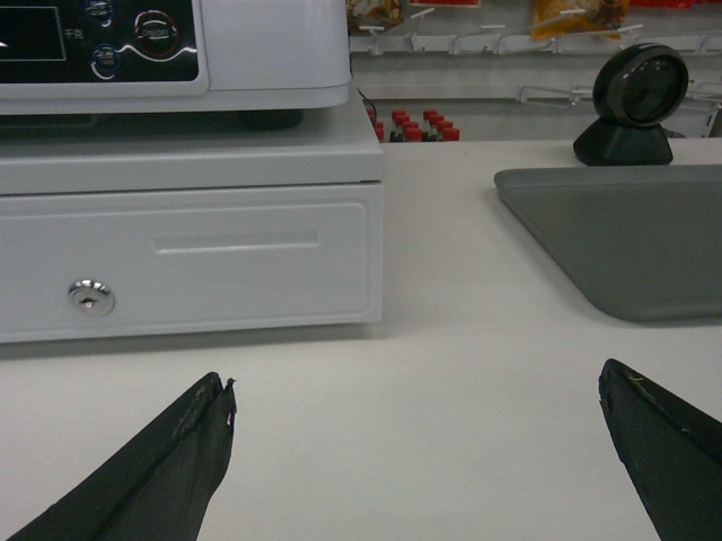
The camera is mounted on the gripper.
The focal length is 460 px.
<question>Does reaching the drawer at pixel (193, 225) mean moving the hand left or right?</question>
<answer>Looks like left.</answer>
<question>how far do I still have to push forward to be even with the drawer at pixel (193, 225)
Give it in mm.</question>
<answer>Looks like 124 millimeters.</answer>
